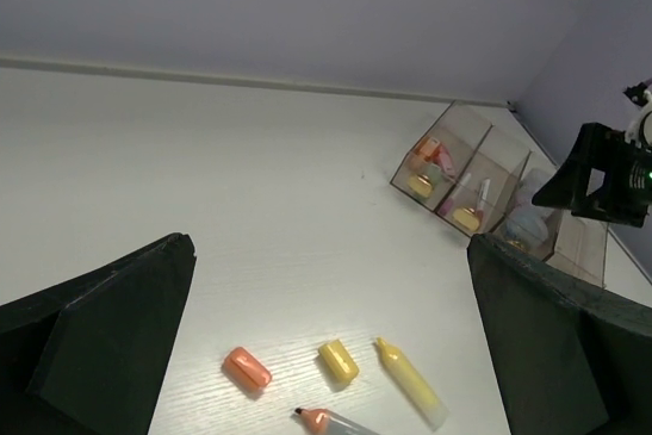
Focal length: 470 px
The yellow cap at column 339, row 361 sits 13.1in from the gripper's fingertips.
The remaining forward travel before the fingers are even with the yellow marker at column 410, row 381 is 2.5in.
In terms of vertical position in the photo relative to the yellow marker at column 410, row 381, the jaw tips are further up.
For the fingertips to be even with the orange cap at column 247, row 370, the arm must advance 2.1in.
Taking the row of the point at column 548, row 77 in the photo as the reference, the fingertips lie below it.
